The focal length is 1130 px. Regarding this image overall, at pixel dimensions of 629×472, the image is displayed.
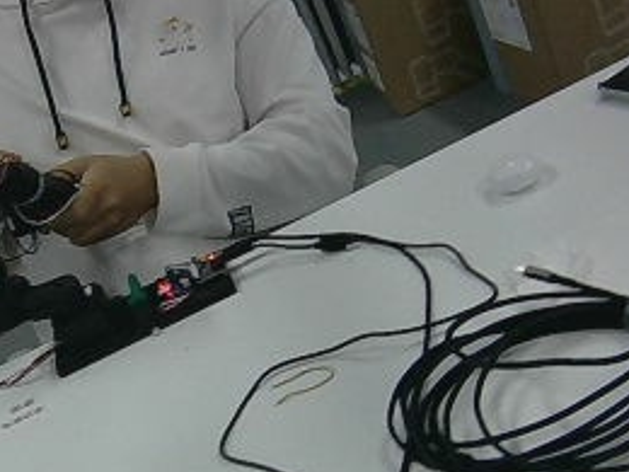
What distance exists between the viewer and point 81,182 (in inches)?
49.47

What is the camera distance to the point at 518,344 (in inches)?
33.58

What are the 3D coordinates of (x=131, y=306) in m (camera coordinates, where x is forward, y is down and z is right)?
(1.119, 0.070, -0.183)

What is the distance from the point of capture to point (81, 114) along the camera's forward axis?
54.06 inches

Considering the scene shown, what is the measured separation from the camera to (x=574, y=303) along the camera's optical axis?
85.6 cm

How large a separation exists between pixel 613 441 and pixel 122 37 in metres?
0.873

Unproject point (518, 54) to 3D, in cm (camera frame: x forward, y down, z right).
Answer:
(284.0, -43.3, 48.7)

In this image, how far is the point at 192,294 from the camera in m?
1.103

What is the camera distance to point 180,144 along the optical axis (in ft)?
4.500

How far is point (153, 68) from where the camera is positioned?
1385 millimetres

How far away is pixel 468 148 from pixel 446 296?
0.259 meters

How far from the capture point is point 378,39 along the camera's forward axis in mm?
3055

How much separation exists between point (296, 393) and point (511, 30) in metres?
2.049

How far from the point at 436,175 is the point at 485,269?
8.12 inches

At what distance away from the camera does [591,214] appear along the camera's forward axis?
0.977 metres

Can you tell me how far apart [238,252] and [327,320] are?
7.51 inches

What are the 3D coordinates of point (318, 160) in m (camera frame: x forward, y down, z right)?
(1.390, -0.090, 0.003)
